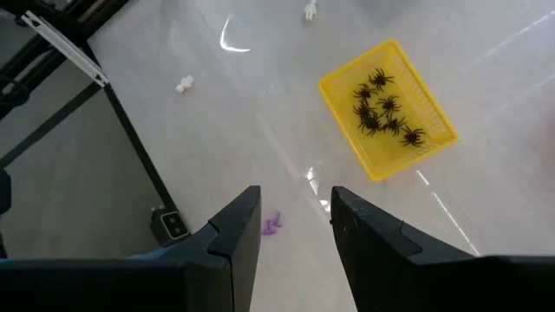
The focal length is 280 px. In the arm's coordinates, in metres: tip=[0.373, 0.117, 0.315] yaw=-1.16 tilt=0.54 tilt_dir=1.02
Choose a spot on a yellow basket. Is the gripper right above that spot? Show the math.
Yellow basket: pixel (384, 156)
Where the gripper would land: (354, 183)
Error right in the picture ~ 0.042 m
Error up in the picture ~ 0.039 m
Picture right, in the arm's axes = (cos(yaw), sin(yaw)) = (cos(-1.16), sin(-1.16)) = (0.399, -0.917)
Picture up, in the arm's axes = (-sin(yaw), cos(yaw)) = (0.917, 0.399)
Move = error right * picture right + error up * picture up = 0.042 * (0.399, -0.917) + 0.039 * (0.917, 0.399) = (0.053, -0.023) m
Target = tip + move = (0.373, 0.117) + (0.053, -0.023) = (0.426, 0.094) m
Distance to move = sqrt(0.053**2 + (-0.023)**2) = 0.058 m
Lined up (within 0.02 m)? 0.058 >= 0.02, so no
